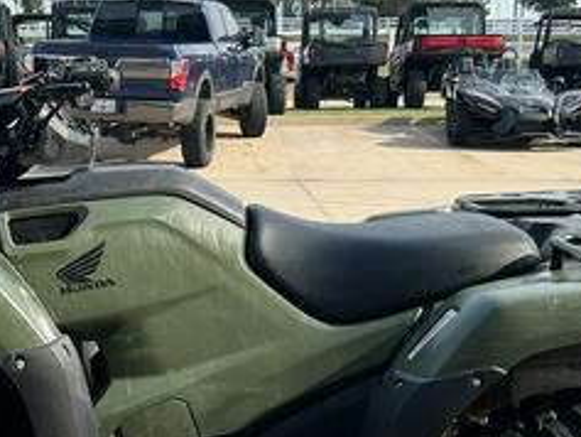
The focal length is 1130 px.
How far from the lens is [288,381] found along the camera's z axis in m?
2.58

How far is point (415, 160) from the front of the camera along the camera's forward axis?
15.0 m

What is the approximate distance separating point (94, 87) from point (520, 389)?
3.95 feet

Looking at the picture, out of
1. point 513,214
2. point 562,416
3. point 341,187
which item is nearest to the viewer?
point 562,416

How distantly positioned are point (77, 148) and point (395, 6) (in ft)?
185

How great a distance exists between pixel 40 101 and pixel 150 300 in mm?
525

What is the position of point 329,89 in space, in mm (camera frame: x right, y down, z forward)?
(761, -2564, 22722)

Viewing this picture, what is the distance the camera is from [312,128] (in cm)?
1837

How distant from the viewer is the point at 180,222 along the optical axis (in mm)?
2527

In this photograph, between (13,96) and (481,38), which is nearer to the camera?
(13,96)

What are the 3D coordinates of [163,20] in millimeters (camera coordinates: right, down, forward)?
(-1651, -2548, 14535)

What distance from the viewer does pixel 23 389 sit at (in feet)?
7.56

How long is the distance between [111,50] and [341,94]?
35.5 feet

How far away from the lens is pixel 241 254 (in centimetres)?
259

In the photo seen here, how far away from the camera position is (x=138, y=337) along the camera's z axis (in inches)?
99.4

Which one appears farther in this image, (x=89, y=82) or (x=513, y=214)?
(x=513, y=214)

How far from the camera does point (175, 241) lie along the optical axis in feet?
8.24

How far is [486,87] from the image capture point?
1667 centimetres

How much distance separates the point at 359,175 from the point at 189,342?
1095cm

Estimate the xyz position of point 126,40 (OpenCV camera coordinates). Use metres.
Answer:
(-2.06, -2.22, 14.03)

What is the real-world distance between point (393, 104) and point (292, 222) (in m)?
20.7

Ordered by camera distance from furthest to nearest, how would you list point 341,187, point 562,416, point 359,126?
1. point 359,126
2. point 341,187
3. point 562,416
